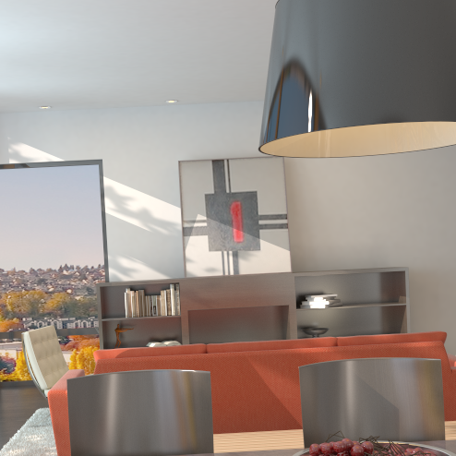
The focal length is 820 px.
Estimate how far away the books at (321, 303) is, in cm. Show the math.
Opposite edges: (301, 305), (341, 302)
Real size ≈ 44.4 cm
Size in the image = sqrt((341 - 301)^2 + (305 - 302)^2) = 40 px
Distance = focal length * real size / size in the image = 820 * 44.4 / 40 = 910.2 cm
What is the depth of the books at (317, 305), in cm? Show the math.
Opposite edges: (300, 305), (339, 305)
Real size ≈ 43.0 cm
Size in the image = 339 - 300 = 39 px
Distance = focal length * real size / size in the image = 820 * 43.0 / 39 = 904.1 cm
